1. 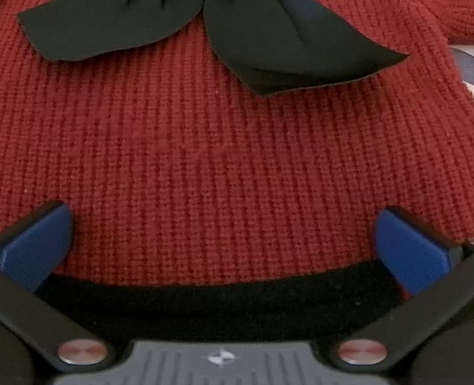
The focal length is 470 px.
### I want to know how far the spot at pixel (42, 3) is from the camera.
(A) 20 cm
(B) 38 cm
(A)

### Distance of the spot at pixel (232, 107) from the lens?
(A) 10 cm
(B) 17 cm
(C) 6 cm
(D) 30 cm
(B)

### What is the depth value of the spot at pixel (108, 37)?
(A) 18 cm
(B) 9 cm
(A)

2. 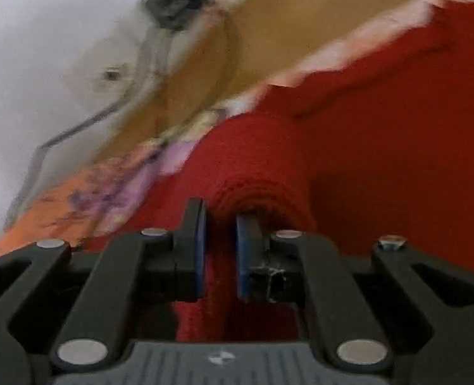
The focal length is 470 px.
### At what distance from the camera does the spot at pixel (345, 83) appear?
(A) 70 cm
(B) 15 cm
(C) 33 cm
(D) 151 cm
(C)

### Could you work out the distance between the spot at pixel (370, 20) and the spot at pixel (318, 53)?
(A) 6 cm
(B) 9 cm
(A)

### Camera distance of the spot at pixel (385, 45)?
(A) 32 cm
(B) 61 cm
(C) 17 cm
(A)

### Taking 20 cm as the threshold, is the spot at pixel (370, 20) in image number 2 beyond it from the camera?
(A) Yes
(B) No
(A)

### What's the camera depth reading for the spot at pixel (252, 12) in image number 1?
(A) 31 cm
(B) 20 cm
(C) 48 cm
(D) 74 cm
(B)

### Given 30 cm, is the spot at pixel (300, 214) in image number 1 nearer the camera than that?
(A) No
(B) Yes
(B)

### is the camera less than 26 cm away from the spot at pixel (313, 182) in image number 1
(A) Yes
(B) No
(A)

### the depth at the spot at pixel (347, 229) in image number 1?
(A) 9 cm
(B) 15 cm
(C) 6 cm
(B)

